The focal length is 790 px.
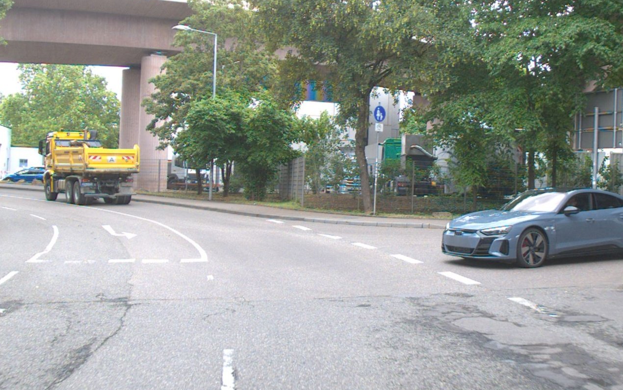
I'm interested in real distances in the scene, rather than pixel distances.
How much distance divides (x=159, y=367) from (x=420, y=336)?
268 cm

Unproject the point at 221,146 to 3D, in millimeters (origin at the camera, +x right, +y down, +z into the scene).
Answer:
(-4374, -2279, 39080)

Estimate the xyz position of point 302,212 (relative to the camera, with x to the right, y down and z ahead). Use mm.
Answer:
(-367, 680, 32377)

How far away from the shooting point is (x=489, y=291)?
11.1 meters

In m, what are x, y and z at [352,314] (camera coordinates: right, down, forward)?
(0.49, 1.35, 9.42)

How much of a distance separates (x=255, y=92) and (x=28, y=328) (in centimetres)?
3726

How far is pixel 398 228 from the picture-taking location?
25.1m

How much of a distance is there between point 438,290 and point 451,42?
62.1 ft

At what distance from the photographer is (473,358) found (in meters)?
6.92

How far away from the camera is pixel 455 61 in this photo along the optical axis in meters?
28.5

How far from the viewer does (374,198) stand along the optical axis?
3722cm

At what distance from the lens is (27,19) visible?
51.4 m

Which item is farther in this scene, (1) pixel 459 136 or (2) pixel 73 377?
(1) pixel 459 136

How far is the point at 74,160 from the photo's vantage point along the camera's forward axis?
125 ft

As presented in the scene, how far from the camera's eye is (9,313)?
9.64 meters

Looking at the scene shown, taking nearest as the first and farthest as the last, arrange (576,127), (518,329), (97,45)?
(518,329) < (576,127) < (97,45)

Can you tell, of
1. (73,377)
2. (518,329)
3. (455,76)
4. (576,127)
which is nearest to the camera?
(73,377)

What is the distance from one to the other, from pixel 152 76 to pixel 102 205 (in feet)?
56.9

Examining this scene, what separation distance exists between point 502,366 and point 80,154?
33.2 metres

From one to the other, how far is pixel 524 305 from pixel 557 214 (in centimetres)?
521

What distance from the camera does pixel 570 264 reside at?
1460 centimetres

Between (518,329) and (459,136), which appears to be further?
(459,136)
